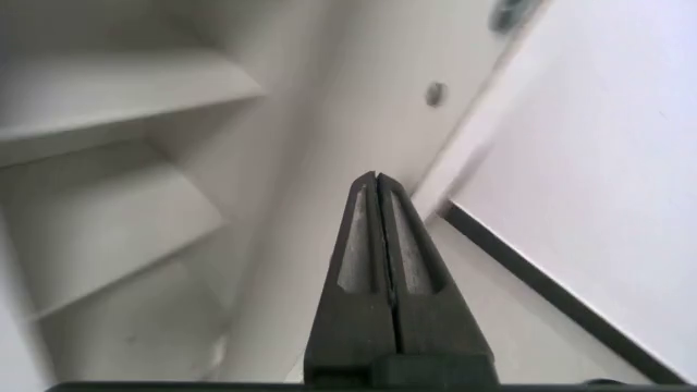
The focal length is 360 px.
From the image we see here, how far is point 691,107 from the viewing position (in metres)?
0.594

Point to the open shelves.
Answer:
(109, 218)
